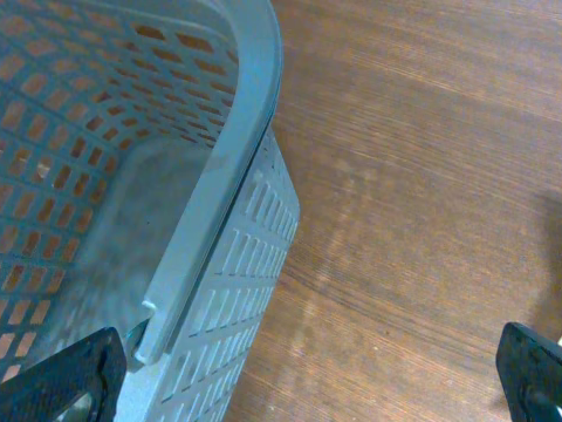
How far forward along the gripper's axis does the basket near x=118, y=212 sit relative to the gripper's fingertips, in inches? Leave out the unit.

12.7

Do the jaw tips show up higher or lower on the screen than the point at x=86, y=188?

lower

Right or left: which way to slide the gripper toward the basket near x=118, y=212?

left

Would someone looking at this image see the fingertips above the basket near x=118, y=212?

no

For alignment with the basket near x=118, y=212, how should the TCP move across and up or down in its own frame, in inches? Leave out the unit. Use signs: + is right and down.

-8.9, 4.8

